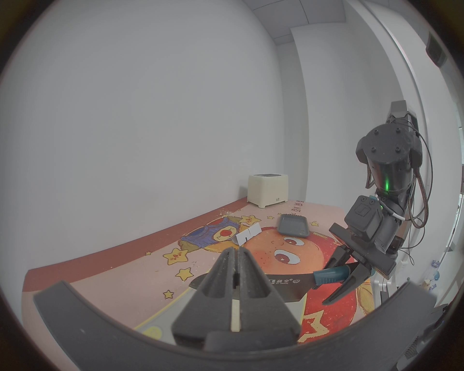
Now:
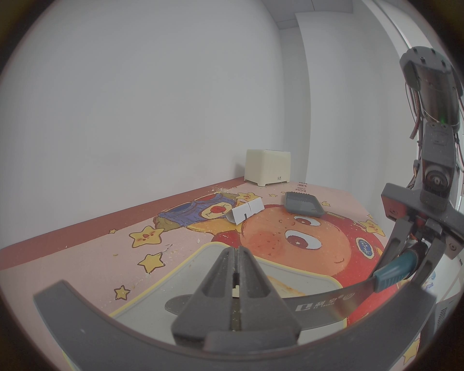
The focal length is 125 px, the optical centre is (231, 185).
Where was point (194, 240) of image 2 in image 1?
[210, 258]
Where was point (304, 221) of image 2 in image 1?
[291, 241]
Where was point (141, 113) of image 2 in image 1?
[161, 157]
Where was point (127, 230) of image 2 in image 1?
[160, 251]
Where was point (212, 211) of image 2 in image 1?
[221, 234]
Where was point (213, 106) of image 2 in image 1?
[218, 140]
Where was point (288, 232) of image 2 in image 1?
[277, 251]
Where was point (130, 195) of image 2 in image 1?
[155, 222]
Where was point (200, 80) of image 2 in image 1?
[206, 119]
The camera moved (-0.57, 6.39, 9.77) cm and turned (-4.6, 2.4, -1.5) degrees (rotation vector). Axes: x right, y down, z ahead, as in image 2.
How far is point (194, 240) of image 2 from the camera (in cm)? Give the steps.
Match in image 1: (210, 258)
Lens distortion: too large to triangulate
Depth by eye ≈ 19.5 cm
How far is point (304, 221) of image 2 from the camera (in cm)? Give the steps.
Match in image 1: (291, 241)
Lens distortion: too large to triangulate
Depth by eye ≈ 25.8 cm
